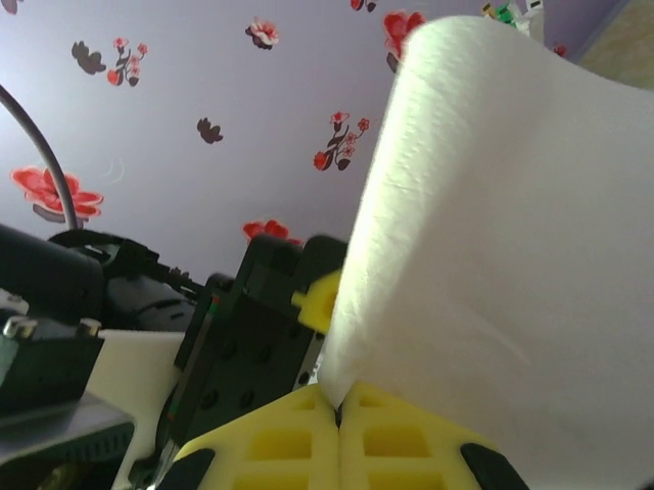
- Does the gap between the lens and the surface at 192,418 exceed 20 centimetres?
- No.
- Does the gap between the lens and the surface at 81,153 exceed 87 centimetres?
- No.
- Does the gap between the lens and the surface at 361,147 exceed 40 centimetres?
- Yes.
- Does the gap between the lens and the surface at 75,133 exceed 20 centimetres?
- Yes.
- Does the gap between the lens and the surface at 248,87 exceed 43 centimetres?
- Yes.
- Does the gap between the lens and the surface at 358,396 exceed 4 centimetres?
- Yes.
